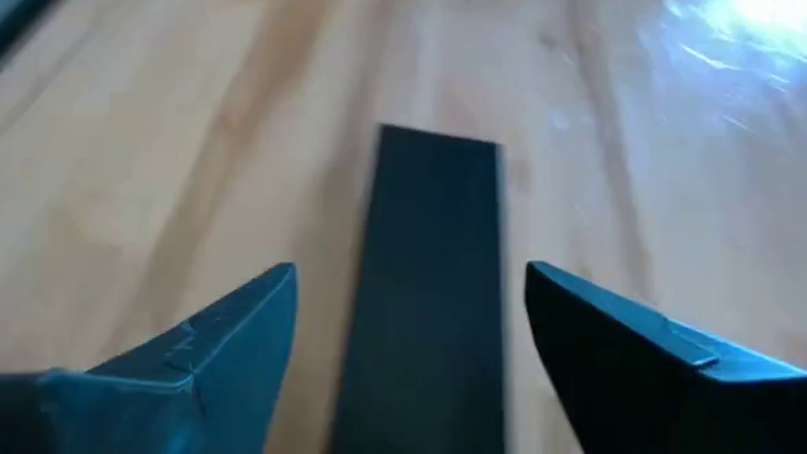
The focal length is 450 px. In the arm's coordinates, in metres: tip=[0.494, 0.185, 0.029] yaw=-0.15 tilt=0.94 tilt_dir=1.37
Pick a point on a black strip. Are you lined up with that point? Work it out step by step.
Black strip: pixel (419, 406)
Where the gripper would land if lowered straight down: (400, 332)
Gap right in the image ≈ 0.005 m
Gap up in the image ≈ -0.021 m
Image right, in the arm's axes = (cos(yaw), sin(yaw)) = (cos(-0.15), sin(-0.15)) = (0.989, -0.149)
Image up, in the arm's axes = (-sin(yaw), cos(yaw)) = (0.149, 0.989)
Move = gap right × image right + gap up × image up = 0.005 × (0.989, -0.149) + (-0.021) × (0.149, 0.989) = (0.002, -0.022) m
Goal = tip + move = (0.494, 0.185) + (0.002, -0.022) = (0.496, 0.163) m
Length of the move = √(0.002² + (-0.022)²) = 0.022 m
Lined up (within 0.02 m)? 0.022 ≥ 0.02, so no
